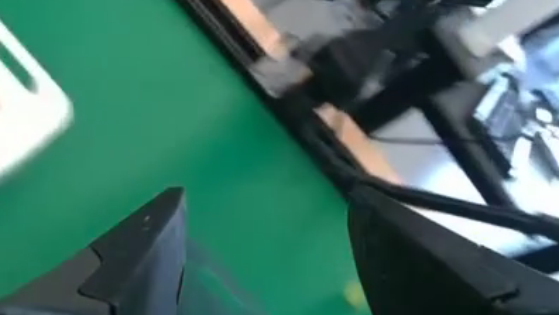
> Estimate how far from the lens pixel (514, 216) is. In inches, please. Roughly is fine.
24 inches
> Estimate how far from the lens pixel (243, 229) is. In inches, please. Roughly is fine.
21 inches
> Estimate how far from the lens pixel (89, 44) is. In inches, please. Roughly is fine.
19 inches
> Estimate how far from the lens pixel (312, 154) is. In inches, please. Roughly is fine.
27 inches
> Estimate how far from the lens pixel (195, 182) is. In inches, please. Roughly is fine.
20 inches
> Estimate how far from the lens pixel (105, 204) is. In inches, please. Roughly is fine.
16 inches
